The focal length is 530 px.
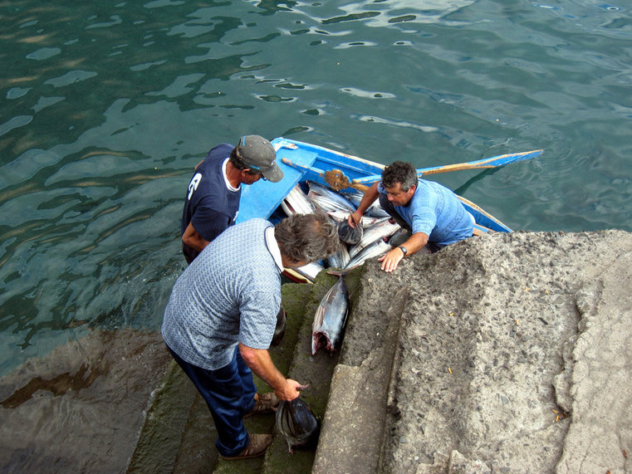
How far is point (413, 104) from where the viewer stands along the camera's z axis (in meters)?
9.91

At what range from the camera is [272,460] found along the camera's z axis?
4.12 meters

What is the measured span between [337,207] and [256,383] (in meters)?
3.19

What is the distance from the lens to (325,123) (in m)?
9.44

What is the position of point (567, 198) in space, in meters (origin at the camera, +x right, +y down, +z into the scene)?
(4.07, -0.62, 8.57)

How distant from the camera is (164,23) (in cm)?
1088

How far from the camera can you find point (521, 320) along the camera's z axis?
13.3ft

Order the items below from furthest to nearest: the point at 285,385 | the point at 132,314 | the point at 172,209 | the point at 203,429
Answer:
the point at 172,209
the point at 132,314
the point at 203,429
the point at 285,385

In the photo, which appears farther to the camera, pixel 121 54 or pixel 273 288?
pixel 121 54

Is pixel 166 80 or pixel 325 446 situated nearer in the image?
pixel 325 446

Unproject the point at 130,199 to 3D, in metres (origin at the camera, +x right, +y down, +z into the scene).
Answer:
(-2.82, -0.57, 8.01)

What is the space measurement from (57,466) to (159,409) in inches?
43.2

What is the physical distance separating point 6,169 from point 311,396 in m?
6.47

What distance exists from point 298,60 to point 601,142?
5837 millimetres

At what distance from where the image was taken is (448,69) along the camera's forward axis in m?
10.6

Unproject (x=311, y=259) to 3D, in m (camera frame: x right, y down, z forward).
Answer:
(-0.03, 0.15, 3.52)

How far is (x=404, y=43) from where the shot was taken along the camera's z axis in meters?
11.0

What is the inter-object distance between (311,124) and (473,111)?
10.0 feet

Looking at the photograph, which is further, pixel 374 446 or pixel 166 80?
pixel 166 80

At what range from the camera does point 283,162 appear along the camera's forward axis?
759 centimetres

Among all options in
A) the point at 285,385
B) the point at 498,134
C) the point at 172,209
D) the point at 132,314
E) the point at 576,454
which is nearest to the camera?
the point at 576,454

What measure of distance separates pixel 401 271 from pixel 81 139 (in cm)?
629

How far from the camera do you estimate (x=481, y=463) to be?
10.7 ft
